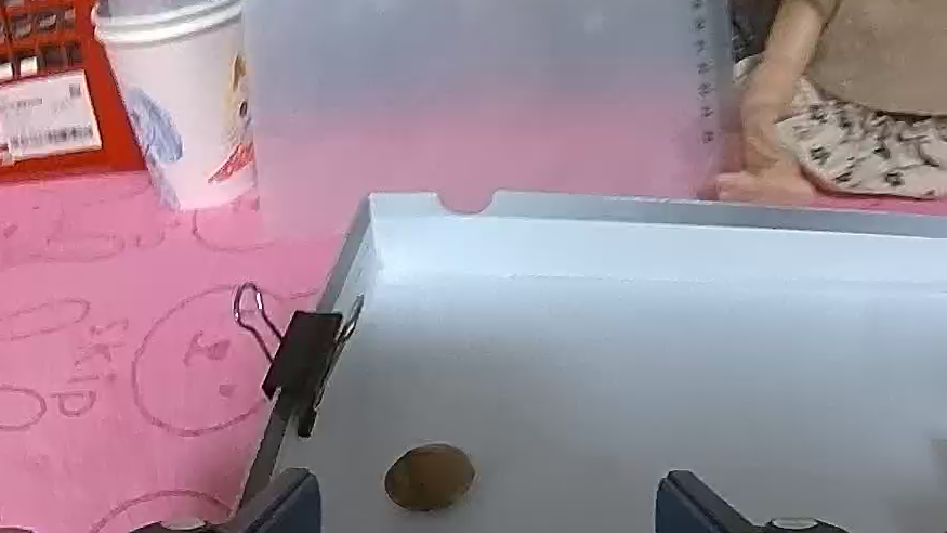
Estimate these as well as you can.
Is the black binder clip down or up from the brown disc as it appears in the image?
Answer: up
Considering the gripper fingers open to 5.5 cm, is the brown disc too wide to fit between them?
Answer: no
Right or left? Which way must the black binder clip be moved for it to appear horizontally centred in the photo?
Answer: right
